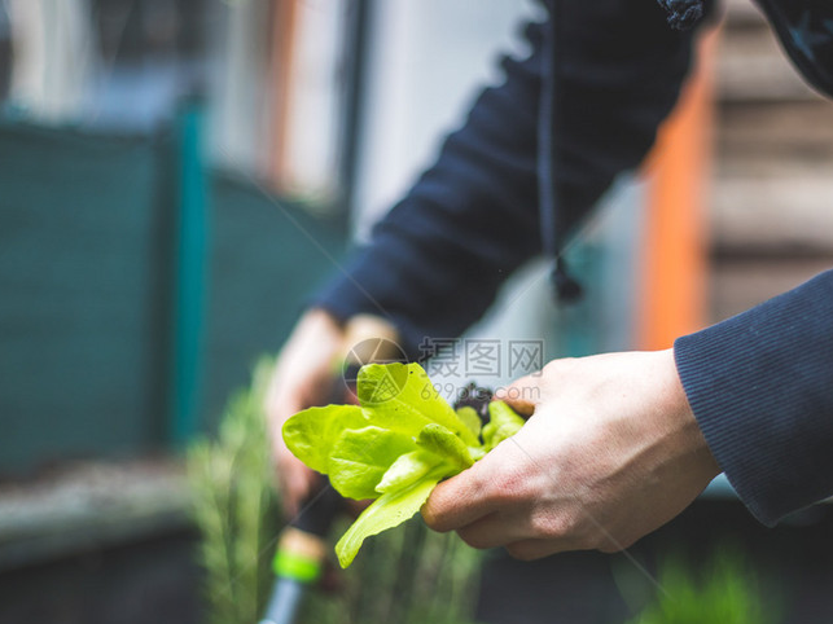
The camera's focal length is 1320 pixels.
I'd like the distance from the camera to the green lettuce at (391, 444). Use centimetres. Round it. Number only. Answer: 47
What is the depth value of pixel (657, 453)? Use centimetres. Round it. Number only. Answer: 45
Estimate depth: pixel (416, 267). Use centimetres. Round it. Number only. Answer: 66
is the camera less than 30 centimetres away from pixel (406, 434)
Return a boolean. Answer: false
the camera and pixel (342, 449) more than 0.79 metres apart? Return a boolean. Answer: false
